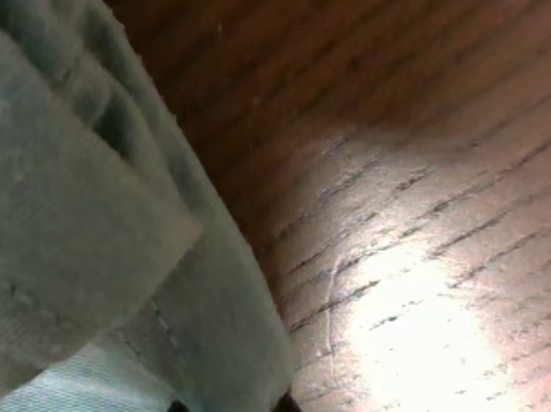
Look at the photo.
From the lens, the spot at pixel 4,37 is about 6 cm away.
Judging by eye, the spot at pixel 55,358 is 7 cm from the camera.
The spot at pixel 131,207 sits 7 cm from the camera.
The spot at pixel 471,304 appears at a camera distance of 8 cm.
The range from the camera to the spot at pixel 230,231 is 8 cm.
